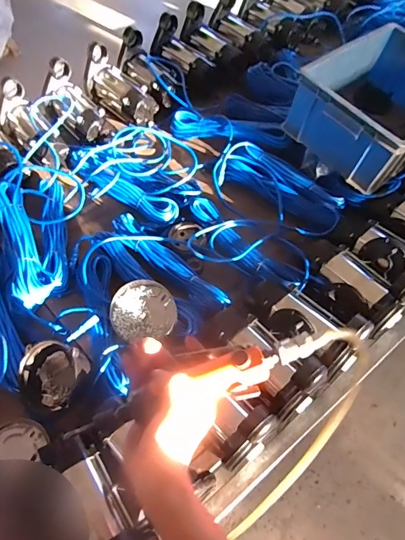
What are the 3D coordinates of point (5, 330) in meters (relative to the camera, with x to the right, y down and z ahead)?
(-0.414, 0.129, 0.780)

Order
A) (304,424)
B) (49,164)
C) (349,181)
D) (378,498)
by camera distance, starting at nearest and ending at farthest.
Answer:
1. (304,424)
2. (349,181)
3. (49,164)
4. (378,498)

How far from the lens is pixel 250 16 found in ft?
5.295

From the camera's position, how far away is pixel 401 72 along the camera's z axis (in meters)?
1.206

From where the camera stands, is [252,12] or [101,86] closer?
[101,86]

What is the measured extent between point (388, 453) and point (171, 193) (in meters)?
1.400

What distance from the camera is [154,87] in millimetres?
1287

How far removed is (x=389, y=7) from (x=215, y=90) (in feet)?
2.890

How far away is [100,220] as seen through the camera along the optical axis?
42.42 inches

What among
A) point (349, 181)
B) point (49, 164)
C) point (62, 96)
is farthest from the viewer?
point (62, 96)

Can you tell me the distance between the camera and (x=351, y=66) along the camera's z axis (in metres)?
1.117

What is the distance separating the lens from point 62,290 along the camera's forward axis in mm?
888

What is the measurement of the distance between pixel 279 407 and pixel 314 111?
2.330ft

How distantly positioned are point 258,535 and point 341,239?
1.123m

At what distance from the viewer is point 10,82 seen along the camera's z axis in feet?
3.788

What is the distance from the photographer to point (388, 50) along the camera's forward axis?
120.8cm

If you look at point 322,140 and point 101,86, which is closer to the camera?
point 322,140

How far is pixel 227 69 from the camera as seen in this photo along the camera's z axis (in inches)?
54.22

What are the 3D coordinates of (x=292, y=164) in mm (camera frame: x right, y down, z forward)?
(247, -282, 1146)

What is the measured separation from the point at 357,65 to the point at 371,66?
0.472 feet

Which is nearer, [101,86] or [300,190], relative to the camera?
[300,190]

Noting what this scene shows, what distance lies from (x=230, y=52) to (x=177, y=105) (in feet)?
0.920

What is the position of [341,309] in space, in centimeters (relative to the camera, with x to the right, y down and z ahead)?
(28.6, 8.6, 80.1)
